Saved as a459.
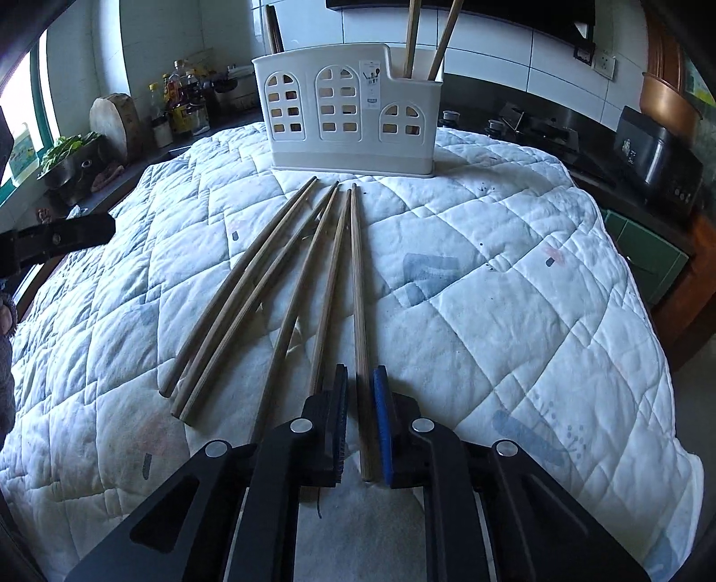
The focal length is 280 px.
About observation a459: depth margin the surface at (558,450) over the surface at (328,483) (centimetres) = 2.9
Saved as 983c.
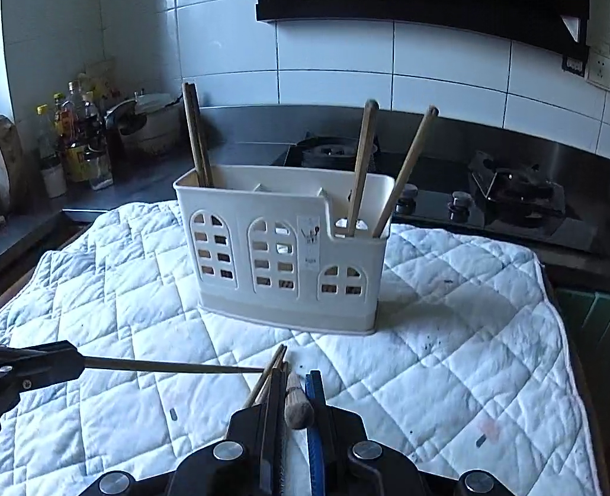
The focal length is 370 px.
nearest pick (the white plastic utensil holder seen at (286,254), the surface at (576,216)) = white plastic utensil holder seen at (286,254)
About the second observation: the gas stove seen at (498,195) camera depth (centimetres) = 69.2
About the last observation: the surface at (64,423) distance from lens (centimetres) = 24.0
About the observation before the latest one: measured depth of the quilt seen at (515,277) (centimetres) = 16.7
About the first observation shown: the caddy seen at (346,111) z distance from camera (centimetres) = 21.9
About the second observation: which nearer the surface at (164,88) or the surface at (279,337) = surface at (279,337)
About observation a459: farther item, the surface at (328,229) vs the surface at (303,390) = surface at (328,229)
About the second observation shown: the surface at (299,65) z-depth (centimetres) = 96.0
